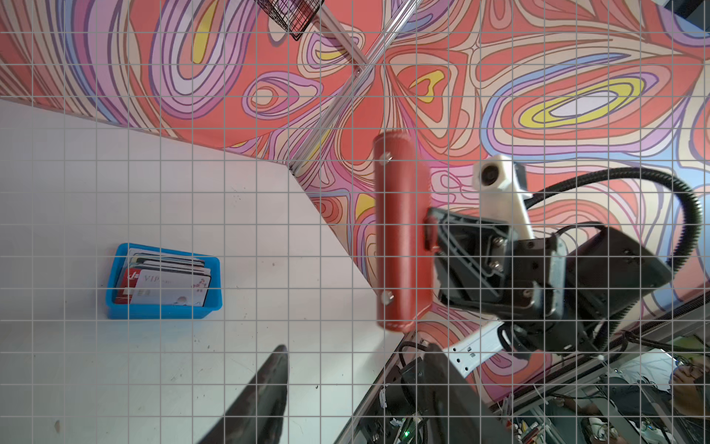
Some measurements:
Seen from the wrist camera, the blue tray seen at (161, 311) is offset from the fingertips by 0.259 m left.
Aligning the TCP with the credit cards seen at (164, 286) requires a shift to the left.
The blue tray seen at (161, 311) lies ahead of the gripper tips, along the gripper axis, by 0.186 m.
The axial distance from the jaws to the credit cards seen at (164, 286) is 0.209 m.
